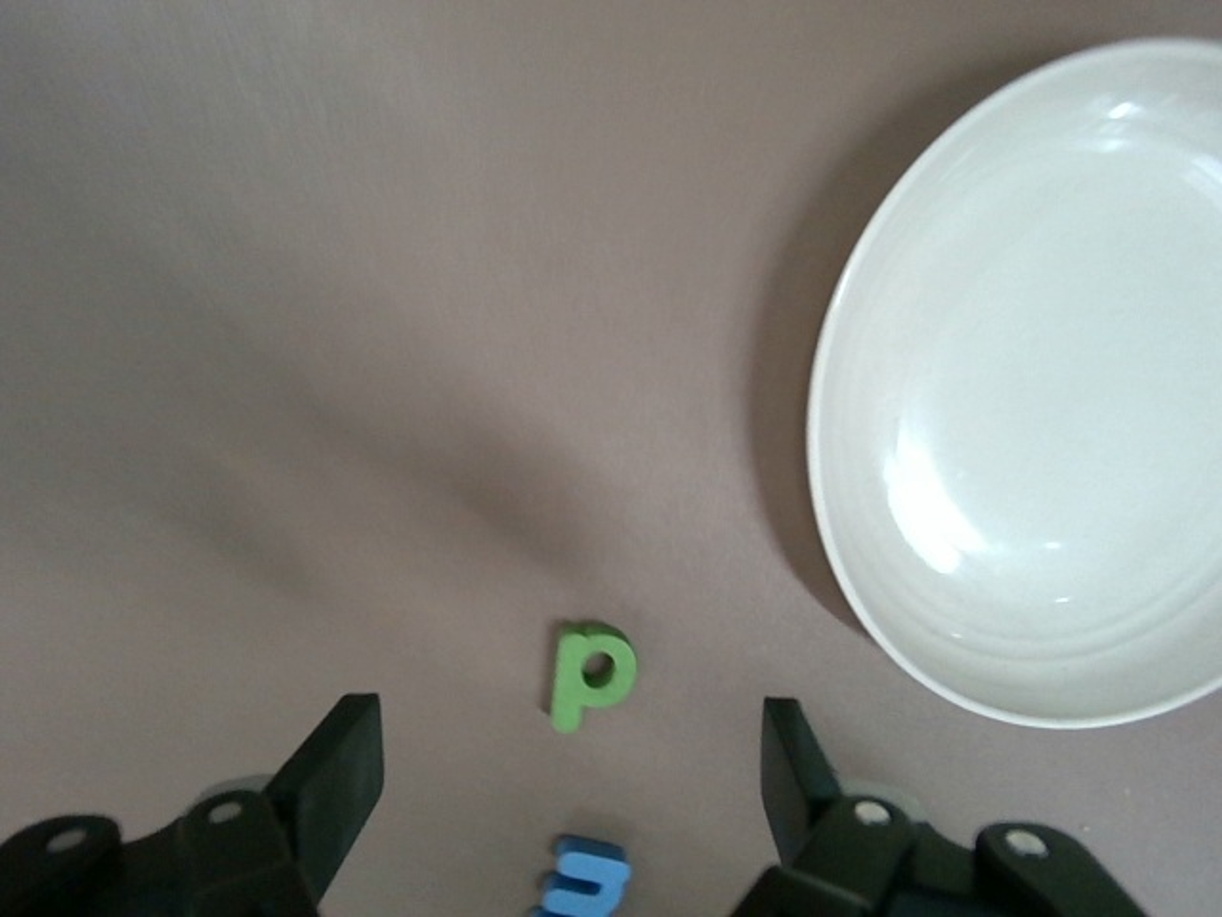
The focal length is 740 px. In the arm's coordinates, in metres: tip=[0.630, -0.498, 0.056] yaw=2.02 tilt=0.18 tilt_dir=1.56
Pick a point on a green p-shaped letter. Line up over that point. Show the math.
Green p-shaped letter: at (583, 682)
Spot straight below the gripper: (549, 638)
Gap right in the image ≈ 0.010 m
Gap up in the image ≈ -0.012 m
Image right, in the arm's axes = (cos(yaw), sin(yaw)) = (cos(2.02), sin(2.02)) = (-0.434, 0.901)
Image up, in the arm's axes = (-sin(yaw), cos(yaw)) = (-0.901, -0.434)
Move = gap right × image right + gap up × image up = 0.010 × (-0.434, 0.901) + (-0.012) × (-0.901, -0.434) = (0.006, 0.014) m
Target = tip + move = (0.630, -0.498) + (0.006, 0.014) = (0.636, -0.484) m
Distance to move = √(0.006² + 0.014²) = 0.015 m
Already lined up (within 0.02 m)? 0.015 < 0.02, so yes
